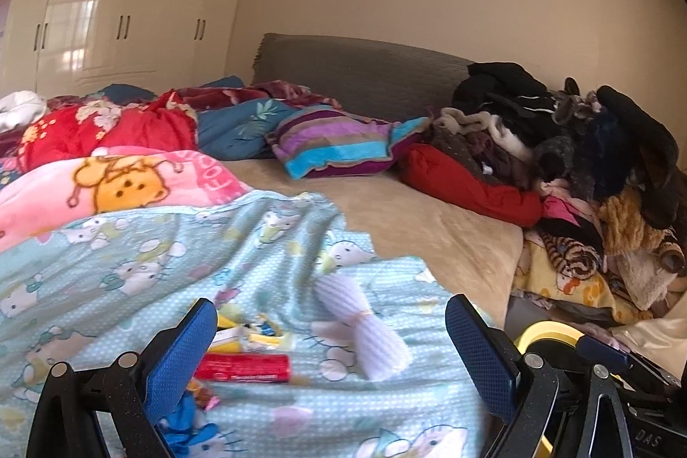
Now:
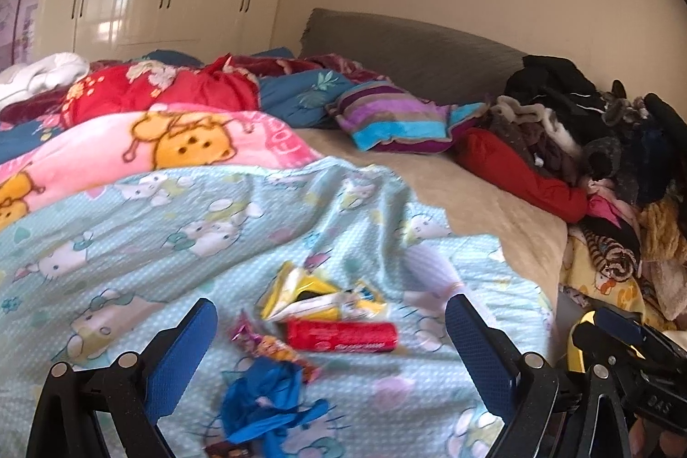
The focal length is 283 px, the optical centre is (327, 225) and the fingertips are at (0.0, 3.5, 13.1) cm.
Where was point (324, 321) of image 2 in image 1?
[223, 354]
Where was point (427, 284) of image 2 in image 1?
[336, 314]
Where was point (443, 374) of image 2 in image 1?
[344, 404]
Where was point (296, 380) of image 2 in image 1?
[185, 406]
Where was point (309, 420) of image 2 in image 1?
[199, 441]
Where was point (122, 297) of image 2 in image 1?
[64, 332]
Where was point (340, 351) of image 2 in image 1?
[237, 381]
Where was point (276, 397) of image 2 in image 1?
[170, 419]
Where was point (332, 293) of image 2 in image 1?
[232, 328]
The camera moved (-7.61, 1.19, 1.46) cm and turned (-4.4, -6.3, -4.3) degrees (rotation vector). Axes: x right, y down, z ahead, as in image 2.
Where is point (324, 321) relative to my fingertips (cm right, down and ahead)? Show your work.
Match in image 1: (223, 354)
Lens distortion: too large to triangulate
Depth by eye ≈ 22.9 cm
Right of the camera ≈ -0.3 cm
Down from the camera ≈ 8.1 cm
From the fingertips = (right, down, depth) - fingertips = (-0.3, 8.1, 22.9) - (0.0, 3.5, 13.1) = (-0.3, 4.6, 9.8) cm
Between the fingers? no
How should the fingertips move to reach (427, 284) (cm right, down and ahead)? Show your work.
Match in image 1: (336, 314)
Lens distortion: too large to triangulate
Depth by eye ≈ 30.1 cm
Right of the camera ≈ 11.4 cm
Down from the camera ≈ 6.7 cm
From the fingertips = (right, down, depth) - fingertips = (11.4, 6.7, 30.1) - (0.0, 3.5, 13.1) = (11.4, 3.2, 17.0) cm
Between the fingers? no
